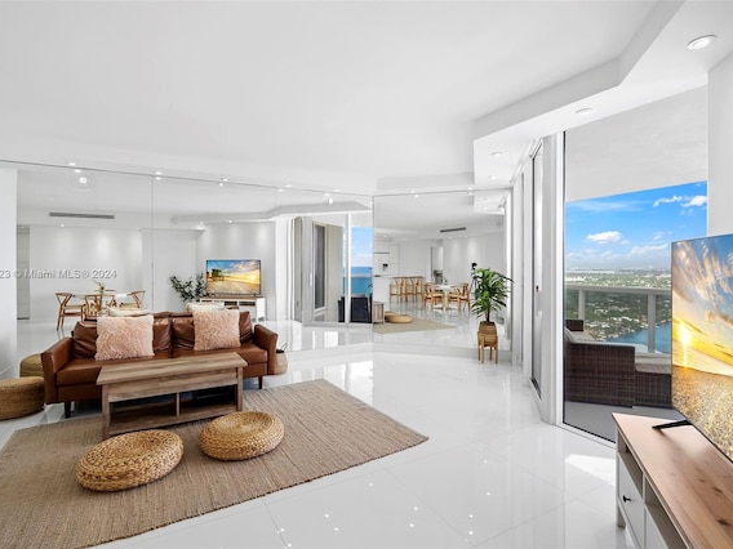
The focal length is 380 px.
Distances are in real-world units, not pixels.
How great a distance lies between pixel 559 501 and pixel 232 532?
192cm

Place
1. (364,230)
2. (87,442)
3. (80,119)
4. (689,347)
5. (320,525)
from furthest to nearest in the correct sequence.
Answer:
(364,230)
(80,119)
(87,442)
(320,525)
(689,347)

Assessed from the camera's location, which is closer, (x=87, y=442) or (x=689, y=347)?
(x=689, y=347)

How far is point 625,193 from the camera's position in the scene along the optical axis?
2995 mm

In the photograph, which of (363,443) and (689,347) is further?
(363,443)

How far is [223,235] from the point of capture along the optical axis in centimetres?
557

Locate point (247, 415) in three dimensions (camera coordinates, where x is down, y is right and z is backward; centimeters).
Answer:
(116, -98, -310)

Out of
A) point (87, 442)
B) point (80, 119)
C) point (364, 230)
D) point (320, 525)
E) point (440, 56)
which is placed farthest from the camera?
point (364, 230)

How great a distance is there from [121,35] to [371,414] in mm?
3485

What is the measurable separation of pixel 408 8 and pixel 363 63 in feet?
2.10

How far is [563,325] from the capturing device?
3466 millimetres

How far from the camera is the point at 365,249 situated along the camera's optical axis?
6727mm

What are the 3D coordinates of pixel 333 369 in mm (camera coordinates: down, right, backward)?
(1336, -466, -5333)

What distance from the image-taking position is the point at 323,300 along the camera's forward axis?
6.64 m

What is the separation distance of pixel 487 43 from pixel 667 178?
1.59m

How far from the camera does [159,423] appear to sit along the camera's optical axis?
326 centimetres

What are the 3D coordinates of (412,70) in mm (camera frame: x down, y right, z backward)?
(-1479, 330, -2741)

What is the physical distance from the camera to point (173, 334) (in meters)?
4.55

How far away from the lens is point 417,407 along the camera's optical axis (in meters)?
3.84

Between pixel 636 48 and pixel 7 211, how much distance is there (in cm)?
594

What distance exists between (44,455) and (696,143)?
16.5ft

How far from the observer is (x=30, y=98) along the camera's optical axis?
127 inches

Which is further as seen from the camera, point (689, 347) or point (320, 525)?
point (320, 525)
